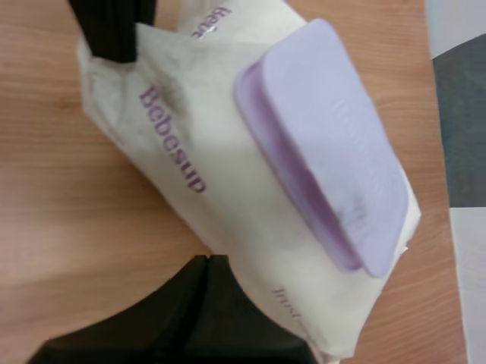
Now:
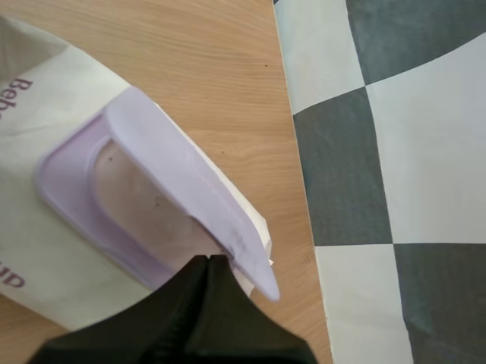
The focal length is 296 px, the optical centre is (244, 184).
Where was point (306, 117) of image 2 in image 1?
[452, 59]
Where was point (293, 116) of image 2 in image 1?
[433, 59]
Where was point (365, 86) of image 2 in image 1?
out of view
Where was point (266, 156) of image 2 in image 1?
[400, 103]
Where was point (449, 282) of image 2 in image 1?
out of view
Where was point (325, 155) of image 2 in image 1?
[474, 102]
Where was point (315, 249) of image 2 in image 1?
[450, 210]
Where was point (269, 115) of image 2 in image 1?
[405, 58]
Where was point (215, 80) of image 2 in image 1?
[350, 18]
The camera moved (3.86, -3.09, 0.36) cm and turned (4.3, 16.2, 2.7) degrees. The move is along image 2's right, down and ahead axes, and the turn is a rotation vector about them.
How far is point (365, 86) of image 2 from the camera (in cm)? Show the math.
In image 1: out of view, so can't triangulate
Depth by eye ≈ 28.9 cm
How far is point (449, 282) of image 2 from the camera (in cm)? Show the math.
In image 1: out of view, so can't triangulate
Depth by eye ≈ 22.8 cm
